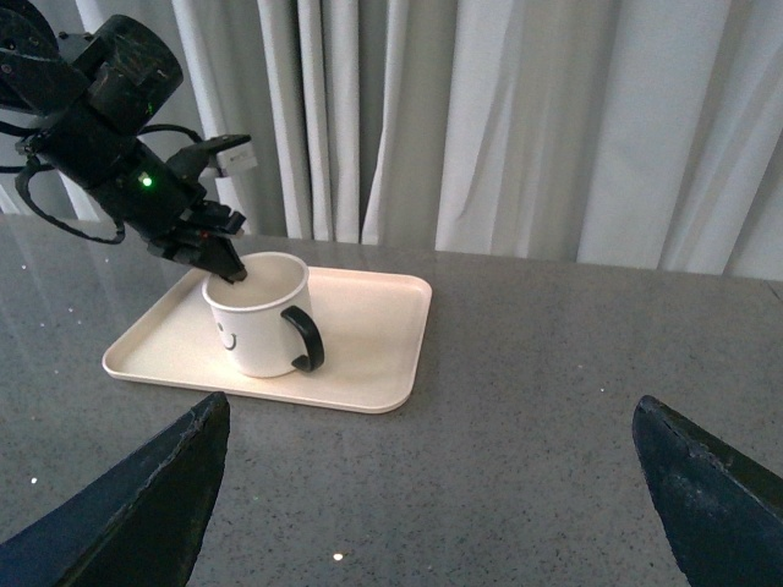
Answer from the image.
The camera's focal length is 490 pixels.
Input: How far apart are the jaw tips and the plate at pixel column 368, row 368 (centimeters)?
Output: 37.6
Input: I want to know how far the mug is from the camera. (Unit: centimeters)
Output: 41.9
Input: Does the end effector need a leftward or rightward shift to align with the mug?
Output: left
